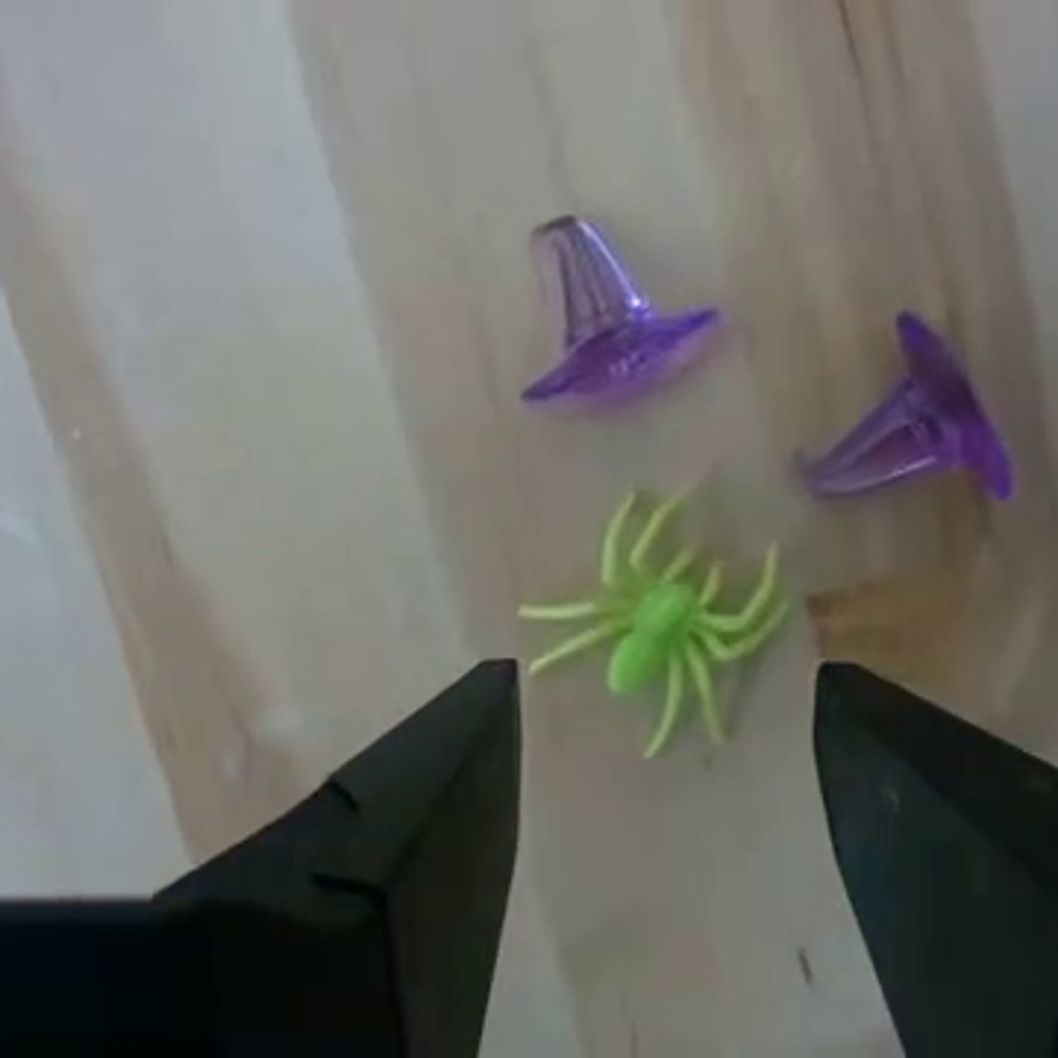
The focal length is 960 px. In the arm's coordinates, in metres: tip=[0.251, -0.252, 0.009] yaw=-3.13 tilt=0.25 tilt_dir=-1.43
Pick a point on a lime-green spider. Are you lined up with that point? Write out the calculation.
Lime-green spider: at (659, 624)
Where the gripper would land: (667, 675)
Error right in the picture ≈ -0.001 m
Error up in the picture ≈ 0.007 m
Picture right, in the arm's axes = (cos(yaw), sin(yaw)) = (cos(-3.13), sin(-3.13)) = (-1.000, -0.012)
Picture up, in the arm's axes = (-sin(yaw), cos(yaw)) = (0.012, -1.000)
Move = error right · picture right + error up · picture up = -0.001 · (-1.000, -0.012) + 0.007 · (0.012, -1.000) = (0.001, -0.007) m
Target = tip + move = (0.251, -0.252) + (0.001, -0.007) = (0.252, -0.259) m
Distance to move = √(0.001² + (-0.007)²) = 0.007 m
Lined up (within 0.02 m)? 0.007 < 0.02, so yes
